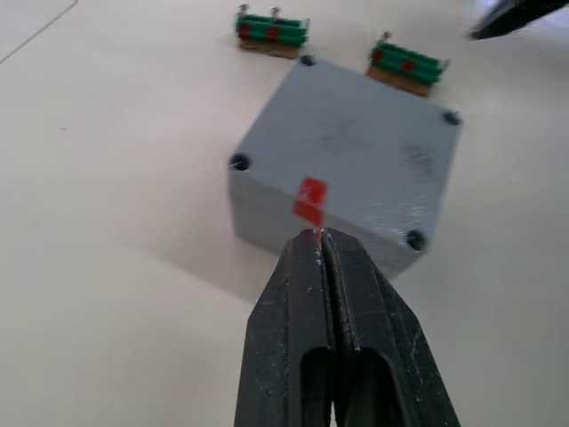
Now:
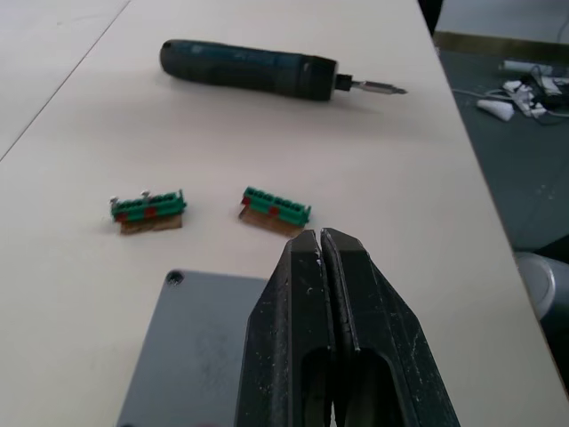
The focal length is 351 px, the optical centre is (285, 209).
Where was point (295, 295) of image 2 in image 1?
on the gripper
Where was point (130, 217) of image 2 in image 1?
[252, 32]
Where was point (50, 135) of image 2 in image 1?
out of view
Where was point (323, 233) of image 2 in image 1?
on the gripper
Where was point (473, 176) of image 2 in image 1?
out of view
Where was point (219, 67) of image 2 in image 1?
out of view
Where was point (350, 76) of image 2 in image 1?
out of view
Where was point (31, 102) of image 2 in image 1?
out of view
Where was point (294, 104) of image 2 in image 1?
out of view
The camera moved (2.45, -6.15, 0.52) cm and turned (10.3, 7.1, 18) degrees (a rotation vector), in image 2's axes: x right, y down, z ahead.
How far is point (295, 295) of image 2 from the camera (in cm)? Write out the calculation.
In image 1: it moves with the camera, so can't triangulate
Depth ≈ 6.5 cm
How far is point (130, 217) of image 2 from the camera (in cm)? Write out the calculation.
In image 1: (252, 32)
Lens distortion: small
Corrected for the turn = (252, 32) rotated by (-10.3, -7.1, -18) degrees = (170, 125)
Shift in y = 125 - 217 = -92 px
Pixels from centre = 125 - 209 = -84 px
Depth = (focal length * move down - pixels from centre * move ahead) / shift = (351 * (-6.15) - (-84) * 0.52) / (-92) = (-2158.65 - (-43.68)) / (-92) = -2114.97 / (-92) = 23.0 cm
